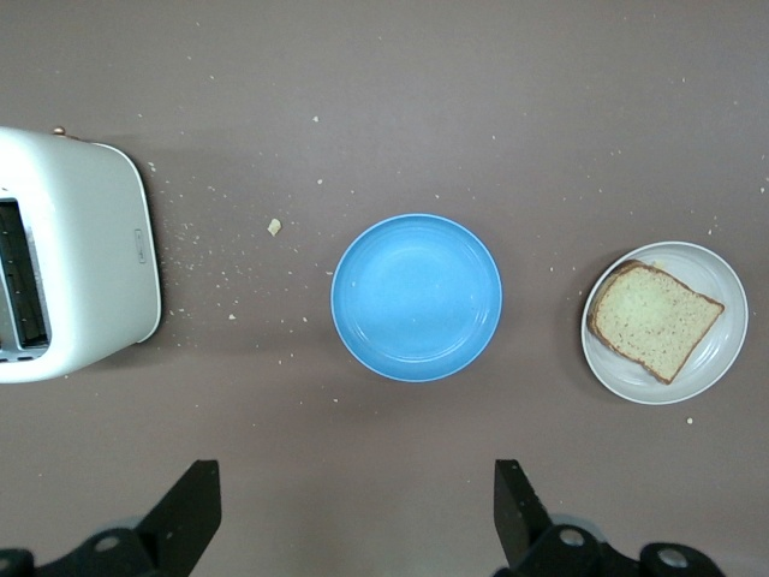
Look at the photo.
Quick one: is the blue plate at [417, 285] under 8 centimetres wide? No
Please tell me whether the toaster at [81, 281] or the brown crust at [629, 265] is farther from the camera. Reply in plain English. The brown crust, I'd say.
